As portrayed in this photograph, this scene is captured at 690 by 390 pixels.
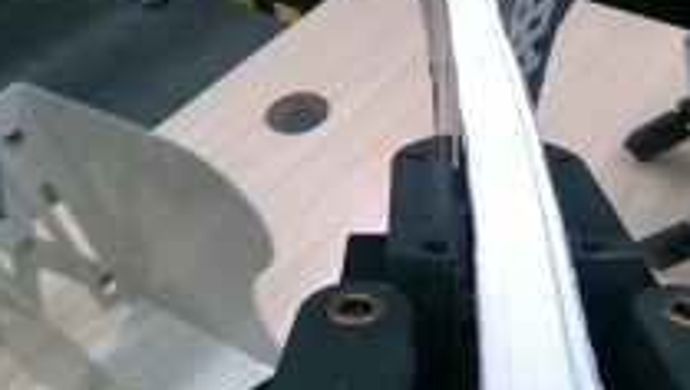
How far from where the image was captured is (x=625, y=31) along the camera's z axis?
57.9cm

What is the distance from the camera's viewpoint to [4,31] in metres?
1.984

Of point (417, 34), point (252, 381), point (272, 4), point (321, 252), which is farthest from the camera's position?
point (272, 4)

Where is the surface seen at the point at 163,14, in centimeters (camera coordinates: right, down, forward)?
(-46.9, -47.2, 191.1)

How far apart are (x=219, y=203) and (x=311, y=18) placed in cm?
38.4

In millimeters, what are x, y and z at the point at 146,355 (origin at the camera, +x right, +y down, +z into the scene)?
(-112, 92, 430)

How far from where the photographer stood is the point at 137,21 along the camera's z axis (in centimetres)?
191.4

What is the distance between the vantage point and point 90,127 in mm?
326

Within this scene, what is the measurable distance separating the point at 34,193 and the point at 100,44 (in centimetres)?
160.6

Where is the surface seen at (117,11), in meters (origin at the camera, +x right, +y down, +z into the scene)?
(-0.602, -0.492, 1.965)

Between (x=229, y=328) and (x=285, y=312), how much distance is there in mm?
41

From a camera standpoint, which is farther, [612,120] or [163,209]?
[612,120]

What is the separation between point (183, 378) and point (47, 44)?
67.12 inches

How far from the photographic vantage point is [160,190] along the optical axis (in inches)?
13.06

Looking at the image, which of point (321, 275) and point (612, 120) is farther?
point (612, 120)

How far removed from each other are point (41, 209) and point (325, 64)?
289 millimetres

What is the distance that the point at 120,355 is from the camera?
43.4 centimetres

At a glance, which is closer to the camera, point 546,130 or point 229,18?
point 546,130

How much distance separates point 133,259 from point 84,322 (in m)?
0.068

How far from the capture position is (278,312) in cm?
43.8

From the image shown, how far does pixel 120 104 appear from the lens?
66.18 inches

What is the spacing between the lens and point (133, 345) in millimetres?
437

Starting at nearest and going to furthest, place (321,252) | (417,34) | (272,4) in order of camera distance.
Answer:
(321,252) → (417,34) → (272,4)
